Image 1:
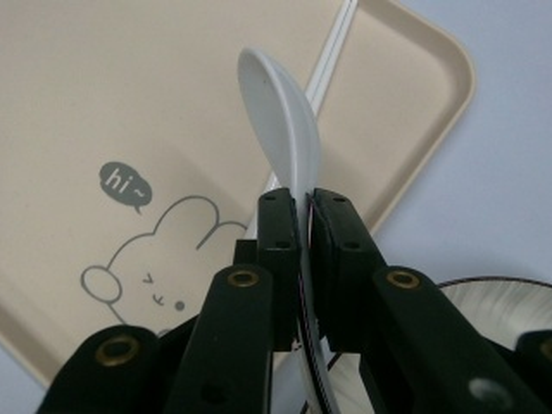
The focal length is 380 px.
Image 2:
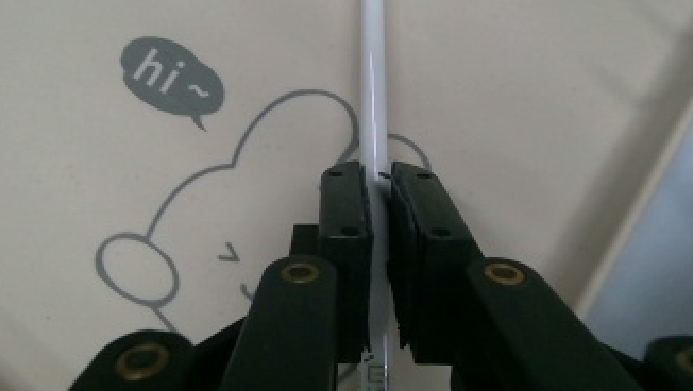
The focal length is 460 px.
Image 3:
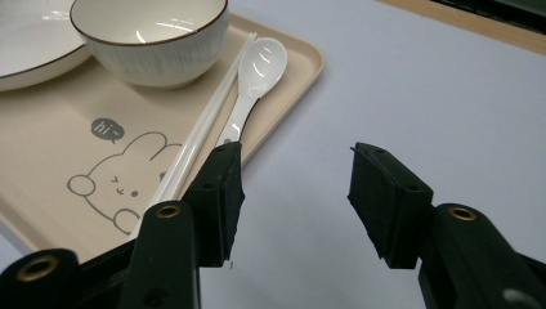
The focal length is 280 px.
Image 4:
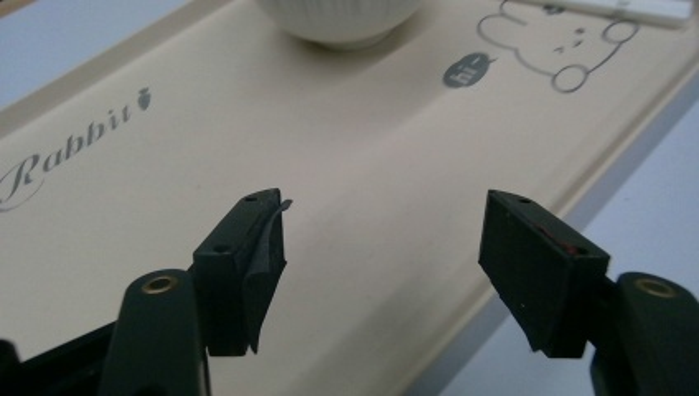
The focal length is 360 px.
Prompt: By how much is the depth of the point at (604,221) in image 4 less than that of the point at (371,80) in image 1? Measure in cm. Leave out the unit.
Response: 4.4

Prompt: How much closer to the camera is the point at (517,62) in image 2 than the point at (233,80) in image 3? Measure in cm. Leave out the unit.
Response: 13.3

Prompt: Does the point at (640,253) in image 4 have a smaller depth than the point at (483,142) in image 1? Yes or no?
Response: yes

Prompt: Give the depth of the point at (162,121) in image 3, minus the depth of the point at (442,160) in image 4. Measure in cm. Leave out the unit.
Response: 3.9

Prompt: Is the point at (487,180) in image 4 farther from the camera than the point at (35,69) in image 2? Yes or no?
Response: yes

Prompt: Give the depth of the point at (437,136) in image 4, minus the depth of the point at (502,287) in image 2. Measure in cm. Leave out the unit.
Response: 13.1

